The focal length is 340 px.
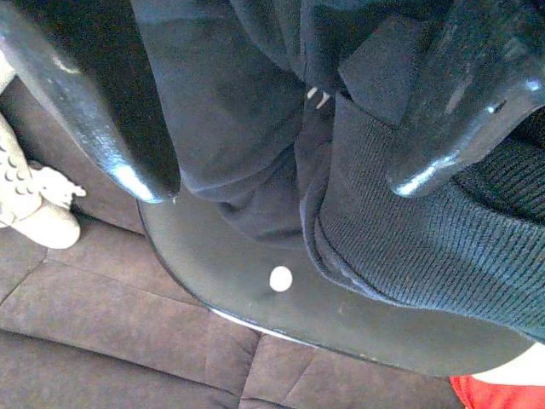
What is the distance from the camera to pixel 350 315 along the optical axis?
0.301 meters

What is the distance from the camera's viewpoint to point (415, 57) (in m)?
0.100

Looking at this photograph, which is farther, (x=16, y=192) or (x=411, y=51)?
(x=16, y=192)

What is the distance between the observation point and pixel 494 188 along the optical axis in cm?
9.6

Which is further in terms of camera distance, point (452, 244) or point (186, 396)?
point (186, 396)

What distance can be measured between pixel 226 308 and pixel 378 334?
0.140 m

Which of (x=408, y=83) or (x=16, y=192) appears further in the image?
(x=16, y=192)

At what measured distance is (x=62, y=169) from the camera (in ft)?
2.278

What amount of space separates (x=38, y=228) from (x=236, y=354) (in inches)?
22.14

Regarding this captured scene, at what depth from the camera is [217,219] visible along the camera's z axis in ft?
0.898

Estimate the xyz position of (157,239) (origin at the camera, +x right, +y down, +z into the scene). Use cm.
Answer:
(-9.6, 2.5, 28.0)

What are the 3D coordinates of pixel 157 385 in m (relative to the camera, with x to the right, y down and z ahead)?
(-0.288, 0.436, 0.828)

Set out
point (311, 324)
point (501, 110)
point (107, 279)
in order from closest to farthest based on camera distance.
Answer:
point (501, 110) < point (311, 324) < point (107, 279)

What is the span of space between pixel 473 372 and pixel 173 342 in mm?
713

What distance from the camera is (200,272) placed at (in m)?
0.284

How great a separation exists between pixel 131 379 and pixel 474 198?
3.040 ft

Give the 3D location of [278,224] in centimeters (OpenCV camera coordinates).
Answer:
(0.4, 1.1, 25.7)

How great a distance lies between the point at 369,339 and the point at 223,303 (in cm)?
13.7

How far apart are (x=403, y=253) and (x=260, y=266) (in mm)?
181

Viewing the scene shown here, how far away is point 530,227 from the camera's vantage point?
89 mm

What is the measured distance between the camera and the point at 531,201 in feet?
0.298

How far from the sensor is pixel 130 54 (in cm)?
6.8

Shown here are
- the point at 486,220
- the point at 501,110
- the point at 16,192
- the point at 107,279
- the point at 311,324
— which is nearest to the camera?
the point at 501,110
